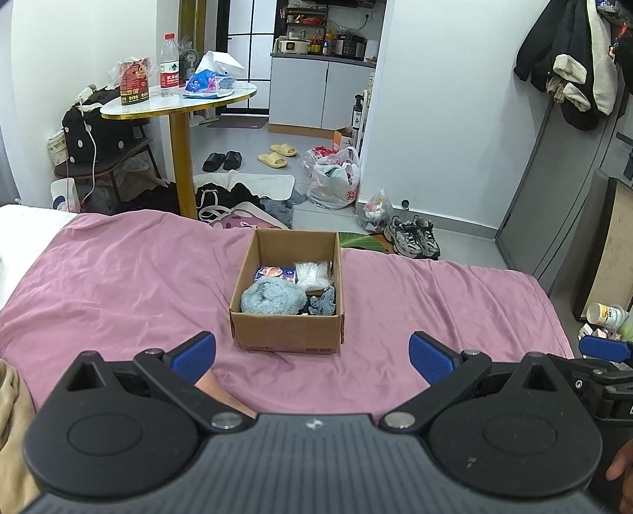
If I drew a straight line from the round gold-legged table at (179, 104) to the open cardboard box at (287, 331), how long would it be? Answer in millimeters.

The estimated distance from the open cardboard box at (287, 331) to the round gold-legged table at (179, 104) is 690 mm.

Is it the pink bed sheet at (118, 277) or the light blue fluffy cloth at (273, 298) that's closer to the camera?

Looking at the pink bed sheet at (118, 277) and the light blue fluffy cloth at (273, 298), the camera sits closer to the light blue fluffy cloth.

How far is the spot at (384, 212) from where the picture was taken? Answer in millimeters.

The spot at (384, 212) appears at a camera distance of 1443 mm.

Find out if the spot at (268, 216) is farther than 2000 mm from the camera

no

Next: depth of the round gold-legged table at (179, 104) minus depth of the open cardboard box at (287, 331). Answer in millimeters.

Along the optical axis, the round gold-legged table at (179, 104) is offset behind the open cardboard box at (287, 331) by 285 mm.

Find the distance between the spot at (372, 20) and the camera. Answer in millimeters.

The camera sees the spot at (372, 20) at a depth of 2064 mm.

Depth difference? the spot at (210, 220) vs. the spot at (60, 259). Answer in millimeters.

The additional distance from the camera to the spot at (210, 220), beyond the spot at (60, 259), is 759 mm.

